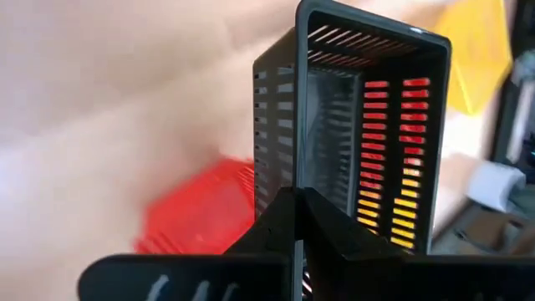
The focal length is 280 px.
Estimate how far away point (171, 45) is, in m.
0.210
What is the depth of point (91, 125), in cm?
19.5
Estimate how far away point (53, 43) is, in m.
0.172
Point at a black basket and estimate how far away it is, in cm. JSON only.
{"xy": [352, 73], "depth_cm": 17.6}
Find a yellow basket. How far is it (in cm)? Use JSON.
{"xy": [472, 21], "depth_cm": 38.5}
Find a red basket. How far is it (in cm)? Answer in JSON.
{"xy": [201, 217], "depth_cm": 26.4}
